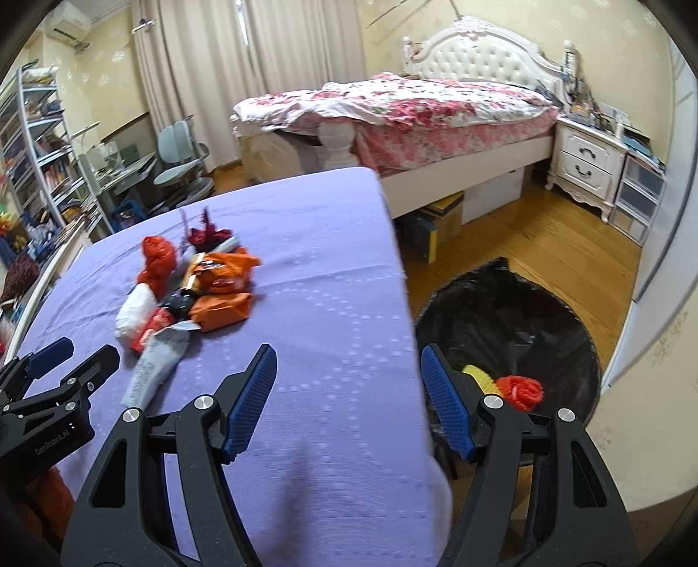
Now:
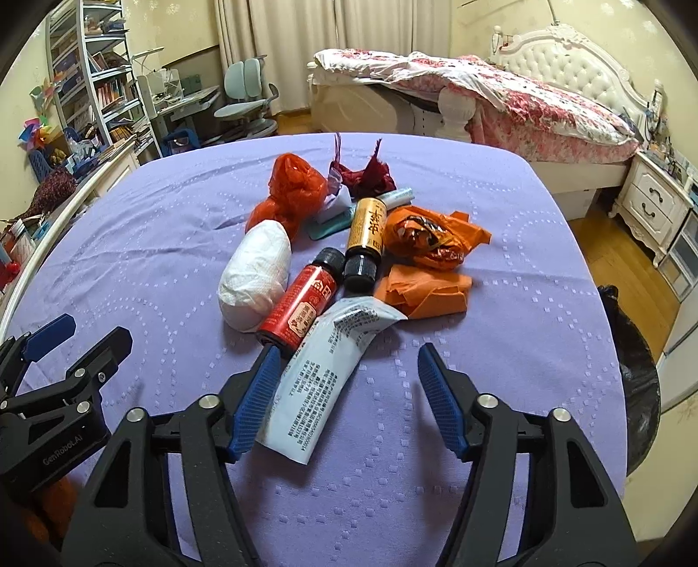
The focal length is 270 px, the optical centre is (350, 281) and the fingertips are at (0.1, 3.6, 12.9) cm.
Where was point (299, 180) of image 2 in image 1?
[155, 253]
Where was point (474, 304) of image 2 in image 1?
[255, 311]
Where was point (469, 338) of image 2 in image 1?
[243, 337]
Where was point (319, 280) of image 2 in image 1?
[160, 315]
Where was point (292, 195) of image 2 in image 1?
[154, 263]
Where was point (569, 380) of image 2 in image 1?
[325, 360]
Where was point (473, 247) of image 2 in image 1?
[244, 271]
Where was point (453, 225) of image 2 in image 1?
[230, 259]
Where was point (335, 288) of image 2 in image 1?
[173, 318]
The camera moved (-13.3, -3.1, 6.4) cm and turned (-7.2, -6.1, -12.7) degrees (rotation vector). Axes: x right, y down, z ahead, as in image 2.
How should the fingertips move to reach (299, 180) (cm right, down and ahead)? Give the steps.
Same point in image 1: (155, 253)
Lens distortion: too large to triangulate
Depth by eye ~ 17.8 cm
Right of the camera ~ -3.6 cm
Down from the camera ~ -7.1 cm
Offset = (right, down, depth) - fingertips = (-3.6, -7.1, 17.8) - (0.1, 3.6, 12.9) = (-3.7, -10.7, 4.9) cm
Between the fingers? no
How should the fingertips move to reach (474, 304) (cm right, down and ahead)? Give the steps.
Same point in image 1: (255, 311)
Lens distortion: too large to triangulate
Depth by eye ~ 15.3 cm
Right of the camera ~ 7.6 cm
Down from the camera ~ 1.4 cm
Offset = (right, down, depth) - fingertips = (7.6, 1.4, 15.3) - (0.1, 3.6, 12.9) = (7.5, -2.2, 2.4) cm
Between the fingers? no
